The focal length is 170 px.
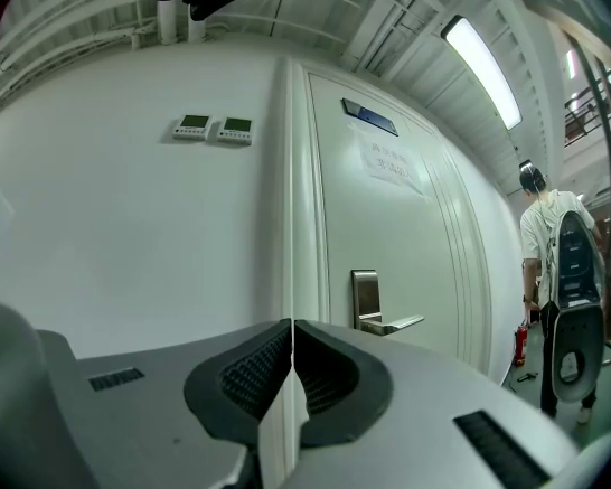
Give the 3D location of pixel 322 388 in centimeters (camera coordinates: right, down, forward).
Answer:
(1.1, 8.1, 7.9)

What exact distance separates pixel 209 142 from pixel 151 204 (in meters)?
0.196

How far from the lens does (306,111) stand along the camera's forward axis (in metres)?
0.459

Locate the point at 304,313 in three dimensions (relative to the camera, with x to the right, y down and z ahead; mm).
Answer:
(0, 132, 310)

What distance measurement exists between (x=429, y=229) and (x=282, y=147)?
1.885 ft

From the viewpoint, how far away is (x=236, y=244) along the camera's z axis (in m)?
0.301

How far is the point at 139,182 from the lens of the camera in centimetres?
24.6

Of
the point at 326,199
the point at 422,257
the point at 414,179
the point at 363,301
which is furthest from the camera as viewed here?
the point at 414,179

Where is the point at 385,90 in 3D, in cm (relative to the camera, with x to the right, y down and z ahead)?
(59.8, -109.5, 88.3)

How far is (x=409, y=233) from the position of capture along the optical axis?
1.630ft

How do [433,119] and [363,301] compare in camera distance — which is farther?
[433,119]

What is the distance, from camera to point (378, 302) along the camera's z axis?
1.247 feet

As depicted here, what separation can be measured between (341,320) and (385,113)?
37.82 inches

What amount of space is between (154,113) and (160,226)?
1.166 feet

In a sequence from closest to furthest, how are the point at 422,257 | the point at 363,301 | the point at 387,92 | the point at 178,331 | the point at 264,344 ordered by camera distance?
the point at 264,344
the point at 178,331
the point at 363,301
the point at 422,257
the point at 387,92

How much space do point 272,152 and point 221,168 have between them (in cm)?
13.4

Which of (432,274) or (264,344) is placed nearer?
(264,344)

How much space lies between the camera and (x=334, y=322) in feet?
1.123

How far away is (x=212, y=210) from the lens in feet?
0.972

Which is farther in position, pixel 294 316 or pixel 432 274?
pixel 432 274

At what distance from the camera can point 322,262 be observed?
36.2 centimetres

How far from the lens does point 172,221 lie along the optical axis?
0.863 feet

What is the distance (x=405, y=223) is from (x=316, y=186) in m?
0.323
